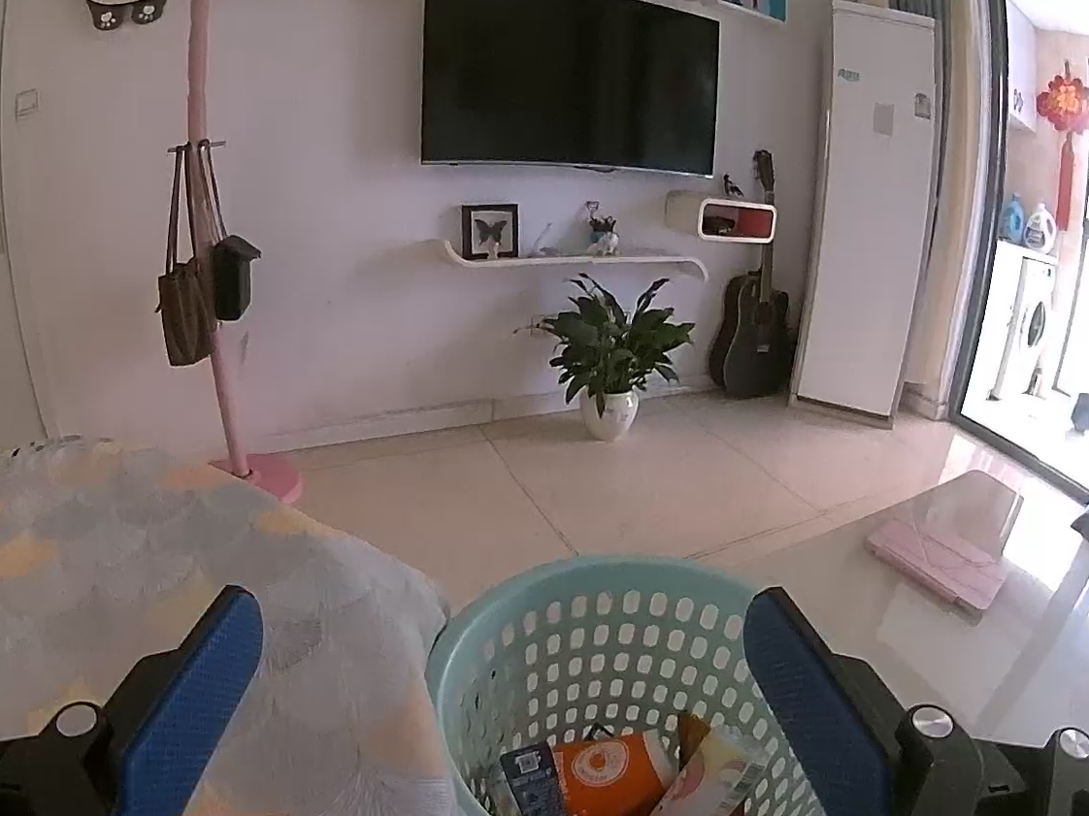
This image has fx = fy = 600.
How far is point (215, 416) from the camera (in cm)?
170.1
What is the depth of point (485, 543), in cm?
146.1
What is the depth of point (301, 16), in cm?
128.7
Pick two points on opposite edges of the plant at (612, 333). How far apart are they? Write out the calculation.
Real size ≈ 41.9 cm
Endpoints: (552, 362), (669, 307)
Apparent size = sqrt((669 - 552)^2 + (362 - 307)^2) = 129 px
